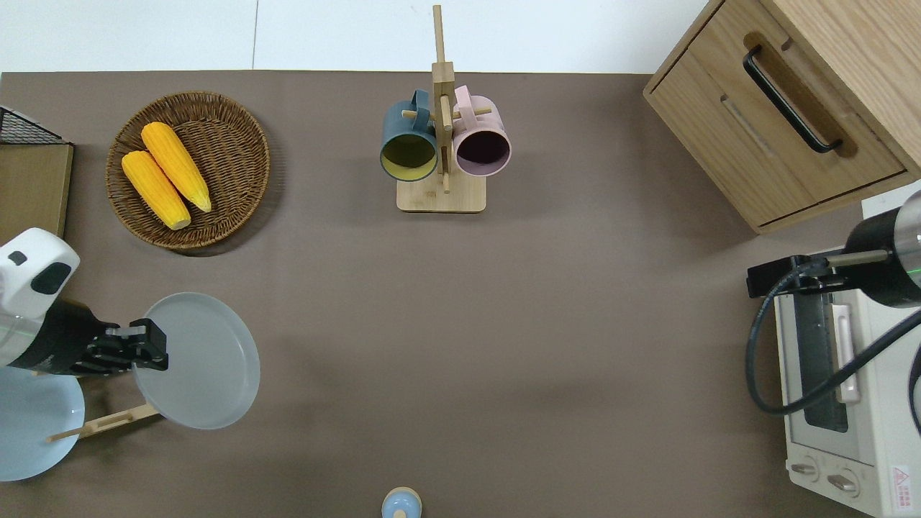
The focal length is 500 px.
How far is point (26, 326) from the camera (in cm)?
44.1
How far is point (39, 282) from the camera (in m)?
0.44
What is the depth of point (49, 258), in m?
0.45
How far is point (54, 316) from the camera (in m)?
0.47
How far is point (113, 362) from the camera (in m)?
0.56
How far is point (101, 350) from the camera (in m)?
0.53
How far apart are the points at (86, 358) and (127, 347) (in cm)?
3.8
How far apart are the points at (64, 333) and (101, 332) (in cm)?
3.8
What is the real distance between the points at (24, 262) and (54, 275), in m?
0.03
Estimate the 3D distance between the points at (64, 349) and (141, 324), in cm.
7.2
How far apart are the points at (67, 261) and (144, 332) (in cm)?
11.1
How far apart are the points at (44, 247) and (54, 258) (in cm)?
1.9
